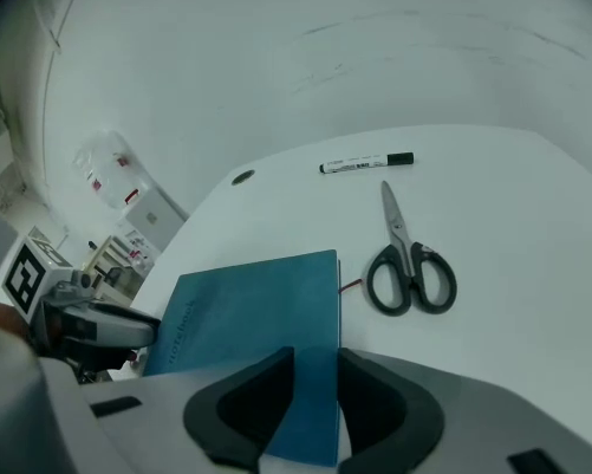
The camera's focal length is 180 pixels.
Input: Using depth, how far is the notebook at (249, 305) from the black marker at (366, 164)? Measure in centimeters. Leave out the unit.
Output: 25.9
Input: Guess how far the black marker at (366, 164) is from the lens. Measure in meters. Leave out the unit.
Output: 0.264
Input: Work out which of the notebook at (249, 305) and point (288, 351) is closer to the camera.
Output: point (288, 351)
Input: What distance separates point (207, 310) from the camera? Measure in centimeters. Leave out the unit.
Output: 15.5
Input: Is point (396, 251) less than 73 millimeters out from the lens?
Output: no
